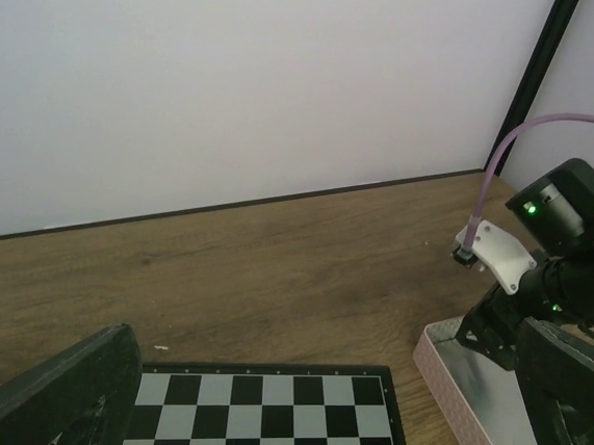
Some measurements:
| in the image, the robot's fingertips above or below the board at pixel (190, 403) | Above. |
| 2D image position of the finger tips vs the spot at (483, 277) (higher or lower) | Lower. |
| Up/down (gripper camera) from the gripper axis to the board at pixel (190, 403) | Down. |
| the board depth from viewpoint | 395 mm. |
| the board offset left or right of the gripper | 132 mm to the left. |
